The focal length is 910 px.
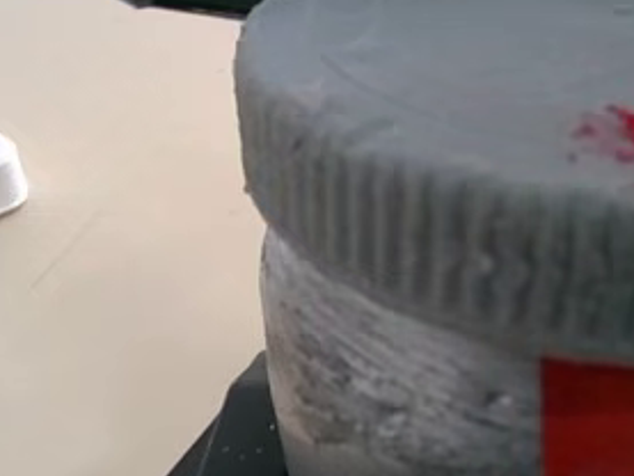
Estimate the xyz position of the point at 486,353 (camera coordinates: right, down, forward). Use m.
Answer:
(0.010, 0.007, 0.051)

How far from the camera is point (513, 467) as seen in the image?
0.168 ft

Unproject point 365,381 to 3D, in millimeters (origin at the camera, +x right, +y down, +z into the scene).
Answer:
(3, 9, 55)

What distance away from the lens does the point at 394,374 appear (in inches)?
2.10

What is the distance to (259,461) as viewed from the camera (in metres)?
0.068

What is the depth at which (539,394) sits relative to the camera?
50mm

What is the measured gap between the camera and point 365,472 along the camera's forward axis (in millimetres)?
57

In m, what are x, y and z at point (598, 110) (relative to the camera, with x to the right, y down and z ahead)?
(0.017, -0.008, 0.053)

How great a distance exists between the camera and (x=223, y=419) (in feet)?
0.237

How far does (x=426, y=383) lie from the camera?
52 millimetres

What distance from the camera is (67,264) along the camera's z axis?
38.7cm

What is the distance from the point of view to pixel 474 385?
5.1cm
